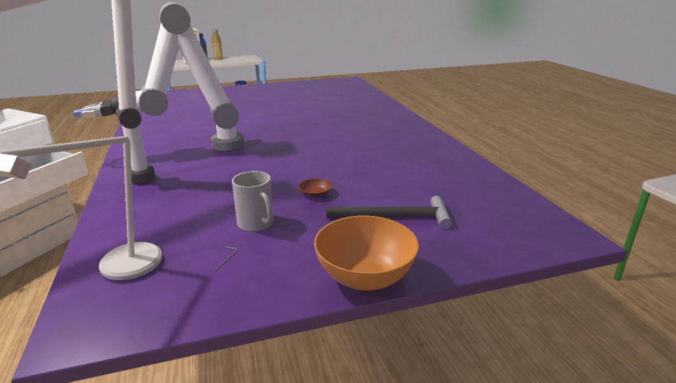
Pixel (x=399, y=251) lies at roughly 0.878 m from the camera.
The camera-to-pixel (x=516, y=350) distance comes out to 1.600 m.
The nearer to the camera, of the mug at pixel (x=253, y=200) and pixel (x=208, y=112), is the mug at pixel (x=253, y=200).
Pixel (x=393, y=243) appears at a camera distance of 0.894 m.
